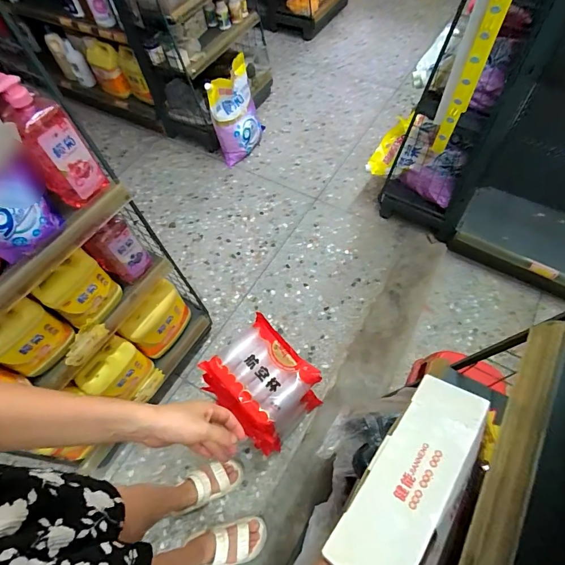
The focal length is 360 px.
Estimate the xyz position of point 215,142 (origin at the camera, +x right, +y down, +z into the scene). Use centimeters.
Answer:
(-37.2, -78.0, 198.8)

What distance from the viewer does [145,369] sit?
117.1cm

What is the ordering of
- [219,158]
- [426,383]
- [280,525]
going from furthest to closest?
[219,158] → [280,525] → [426,383]

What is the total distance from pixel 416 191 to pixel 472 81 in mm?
533

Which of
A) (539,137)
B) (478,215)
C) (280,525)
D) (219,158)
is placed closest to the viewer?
(280,525)

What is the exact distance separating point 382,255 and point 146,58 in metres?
1.538

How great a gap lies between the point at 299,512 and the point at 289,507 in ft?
0.118

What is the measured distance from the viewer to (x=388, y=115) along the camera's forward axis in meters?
2.237

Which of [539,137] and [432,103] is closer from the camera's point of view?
[432,103]

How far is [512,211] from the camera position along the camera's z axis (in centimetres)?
162.9

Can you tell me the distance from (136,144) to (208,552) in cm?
199.7

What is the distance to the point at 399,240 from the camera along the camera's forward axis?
1654mm

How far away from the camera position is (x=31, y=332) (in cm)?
80.4

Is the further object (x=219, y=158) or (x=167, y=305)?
(x=219, y=158)

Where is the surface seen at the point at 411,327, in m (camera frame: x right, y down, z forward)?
(0.521, 0.181, 1.433)

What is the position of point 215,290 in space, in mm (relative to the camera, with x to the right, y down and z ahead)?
(-298, 34, 1580)

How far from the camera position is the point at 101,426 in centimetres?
41.0

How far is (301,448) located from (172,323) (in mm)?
623

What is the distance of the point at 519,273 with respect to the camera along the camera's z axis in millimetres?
1477

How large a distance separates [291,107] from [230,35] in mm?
522

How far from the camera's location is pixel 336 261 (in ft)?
5.359

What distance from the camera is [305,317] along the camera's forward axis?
1.493m
